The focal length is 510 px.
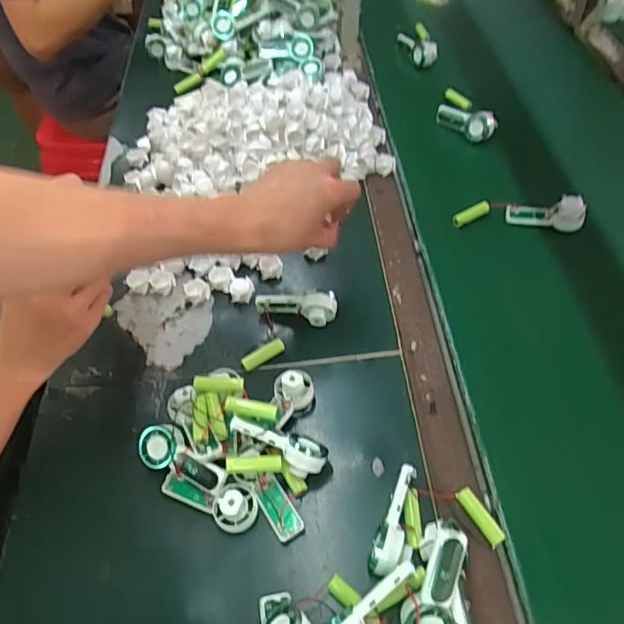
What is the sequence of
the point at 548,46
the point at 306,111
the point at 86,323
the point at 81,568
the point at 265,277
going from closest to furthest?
the point at 86,323 < the point at 81,568 < the point at 265,277 < the point at 306,111 < the point at 548,46

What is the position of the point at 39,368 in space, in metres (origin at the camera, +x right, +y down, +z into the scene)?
(-0.247, 0.051, 0.460)

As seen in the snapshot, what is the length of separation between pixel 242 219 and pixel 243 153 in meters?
0.308

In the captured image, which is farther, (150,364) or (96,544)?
(150,364)

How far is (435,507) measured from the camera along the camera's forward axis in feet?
1.494

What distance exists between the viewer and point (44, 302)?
0.427 meters

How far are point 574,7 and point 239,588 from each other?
119.0 cm

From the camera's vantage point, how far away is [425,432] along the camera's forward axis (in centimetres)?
51.0

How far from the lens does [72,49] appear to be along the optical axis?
109.6 cm

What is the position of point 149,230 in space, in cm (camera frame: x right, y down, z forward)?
(-12.3, -6.2, 38.4)

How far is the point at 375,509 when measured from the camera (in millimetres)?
469

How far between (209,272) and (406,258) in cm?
25.2

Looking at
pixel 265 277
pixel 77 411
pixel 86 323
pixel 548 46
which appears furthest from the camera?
pixel 548 46

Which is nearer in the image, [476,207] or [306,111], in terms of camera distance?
[476,207]

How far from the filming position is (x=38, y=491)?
534 mm

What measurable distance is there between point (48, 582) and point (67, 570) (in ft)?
0.069

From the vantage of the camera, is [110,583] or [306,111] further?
[306,111]

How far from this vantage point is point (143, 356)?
583 mm

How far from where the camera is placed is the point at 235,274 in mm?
626

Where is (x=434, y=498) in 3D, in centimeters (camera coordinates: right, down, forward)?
(11.2, 17.0, 46.2)

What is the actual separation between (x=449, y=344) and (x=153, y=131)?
589mm

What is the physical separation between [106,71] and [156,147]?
523 millimetres

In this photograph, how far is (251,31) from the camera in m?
0.911
